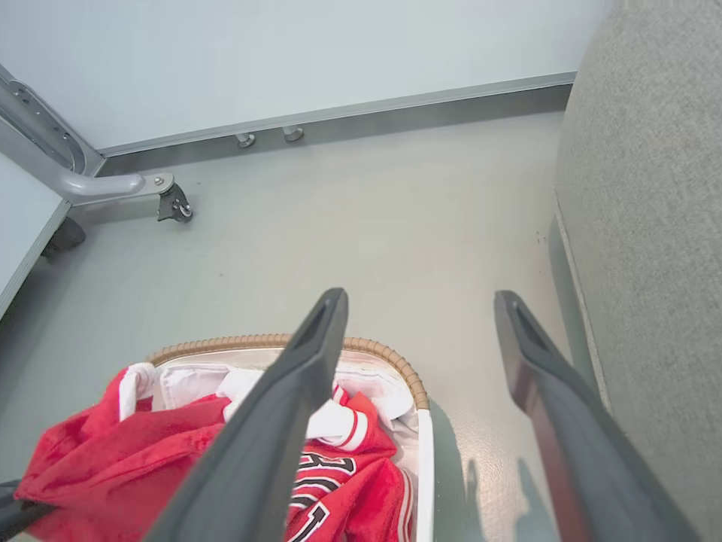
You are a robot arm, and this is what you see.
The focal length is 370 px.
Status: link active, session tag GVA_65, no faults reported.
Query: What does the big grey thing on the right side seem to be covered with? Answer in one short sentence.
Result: It seems to be covered with a woven grey fabric.
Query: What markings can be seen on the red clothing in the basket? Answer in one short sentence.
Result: It has black lettering outlined in white.
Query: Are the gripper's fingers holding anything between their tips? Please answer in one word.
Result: No
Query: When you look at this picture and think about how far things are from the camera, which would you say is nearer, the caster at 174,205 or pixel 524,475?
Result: Pixel 524,475 is nearer.
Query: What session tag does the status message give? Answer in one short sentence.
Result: The session tag is GVA_65.
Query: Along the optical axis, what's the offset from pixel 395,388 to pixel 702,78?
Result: Around -0.167 m, I think.
